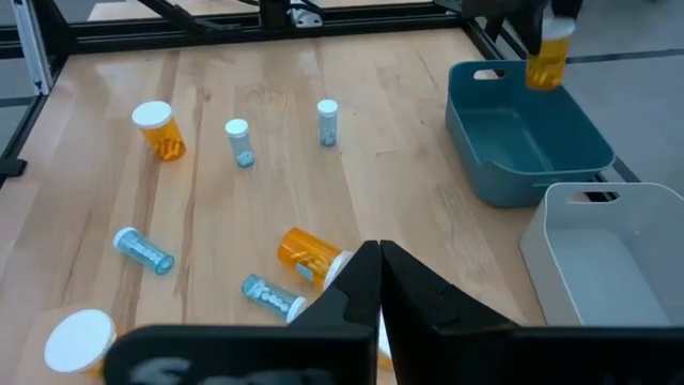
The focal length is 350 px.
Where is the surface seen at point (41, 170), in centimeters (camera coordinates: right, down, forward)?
(-38.4, -3.1, 43.6)

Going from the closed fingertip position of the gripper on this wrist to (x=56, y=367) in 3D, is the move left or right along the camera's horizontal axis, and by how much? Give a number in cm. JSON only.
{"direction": "left", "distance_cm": 21.6}

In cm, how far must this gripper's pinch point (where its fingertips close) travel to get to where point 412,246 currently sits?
29.0

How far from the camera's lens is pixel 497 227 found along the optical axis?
1.334 feet

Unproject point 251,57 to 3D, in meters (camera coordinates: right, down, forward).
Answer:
(-0.160, -0.240, 0.602)

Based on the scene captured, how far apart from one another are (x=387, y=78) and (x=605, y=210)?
0.36 m

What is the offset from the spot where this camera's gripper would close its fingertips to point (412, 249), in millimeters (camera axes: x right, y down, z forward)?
(66, 43, 277)

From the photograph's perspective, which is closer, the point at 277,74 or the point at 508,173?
the point at 508,173

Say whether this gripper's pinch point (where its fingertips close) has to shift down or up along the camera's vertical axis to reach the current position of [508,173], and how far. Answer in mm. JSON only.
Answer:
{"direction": "up", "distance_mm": 40}

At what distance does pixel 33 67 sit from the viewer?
1.736 ft

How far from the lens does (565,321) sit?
0.30 meters

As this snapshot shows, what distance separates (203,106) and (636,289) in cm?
59.0

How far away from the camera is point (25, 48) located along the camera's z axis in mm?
526

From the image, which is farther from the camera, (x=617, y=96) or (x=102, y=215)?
(x=617, y=96)

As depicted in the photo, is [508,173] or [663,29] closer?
[508,173]

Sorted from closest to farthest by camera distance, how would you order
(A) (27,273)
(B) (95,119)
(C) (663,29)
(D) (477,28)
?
1. (A) (27,273)
2. (B) (95,119)
3. (D) (477,28)
4. (C) (663,29)

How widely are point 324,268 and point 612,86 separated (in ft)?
7.94

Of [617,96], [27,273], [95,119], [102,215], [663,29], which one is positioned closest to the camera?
[27,273]

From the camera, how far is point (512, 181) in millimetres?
371

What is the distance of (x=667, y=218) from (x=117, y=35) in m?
0.83

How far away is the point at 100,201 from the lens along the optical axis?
0.41 meters

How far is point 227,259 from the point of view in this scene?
14.64 inches

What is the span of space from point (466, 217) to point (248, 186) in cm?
26.9

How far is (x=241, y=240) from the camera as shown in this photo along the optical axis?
0.39 metres

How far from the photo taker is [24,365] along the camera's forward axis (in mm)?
305

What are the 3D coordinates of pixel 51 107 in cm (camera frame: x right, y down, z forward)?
(-43.3, -12.9, 50.9)

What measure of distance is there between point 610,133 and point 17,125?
2238 millimetres
